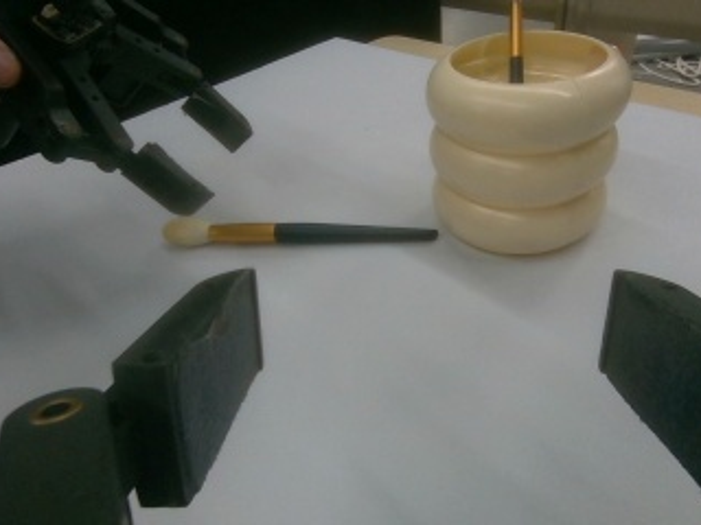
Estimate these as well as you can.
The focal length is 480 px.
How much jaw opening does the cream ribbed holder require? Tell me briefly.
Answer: Maybe 95 mm.
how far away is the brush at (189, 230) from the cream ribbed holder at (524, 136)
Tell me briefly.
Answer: Roughly 216 mm.
